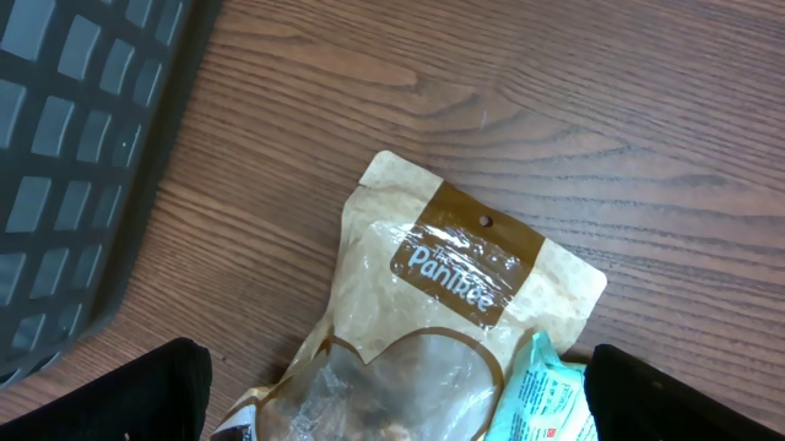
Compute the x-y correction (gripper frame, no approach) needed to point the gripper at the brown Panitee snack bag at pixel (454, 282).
Right 35 millimetres, down 57 millimetres
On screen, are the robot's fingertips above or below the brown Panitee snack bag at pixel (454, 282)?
Below
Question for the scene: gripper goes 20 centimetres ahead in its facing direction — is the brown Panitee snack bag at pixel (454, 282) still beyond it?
No
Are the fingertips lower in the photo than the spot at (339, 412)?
No
